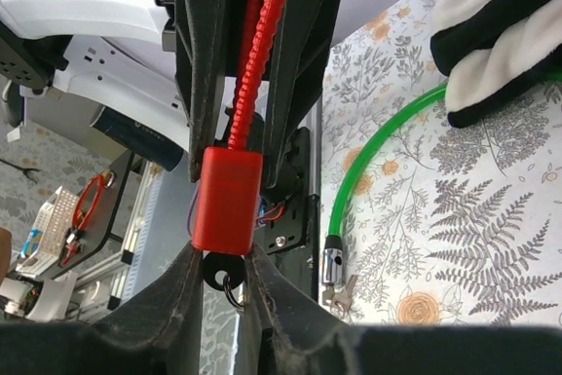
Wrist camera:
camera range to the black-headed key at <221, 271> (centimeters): 13.9
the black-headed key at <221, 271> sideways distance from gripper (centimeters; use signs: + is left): 0.1
